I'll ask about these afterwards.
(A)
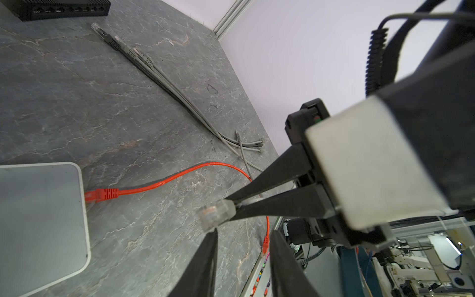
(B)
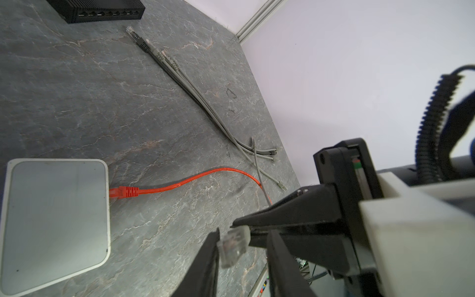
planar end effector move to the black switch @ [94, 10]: left by 21.6 cm, then up by 14.5 cm
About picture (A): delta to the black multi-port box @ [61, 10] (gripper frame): left by 26.6 cm, then up by 14.6 cm, then forward by 25.2 cm
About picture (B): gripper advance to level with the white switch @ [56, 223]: 4.8 cm
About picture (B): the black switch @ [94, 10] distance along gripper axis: 25.1 cm
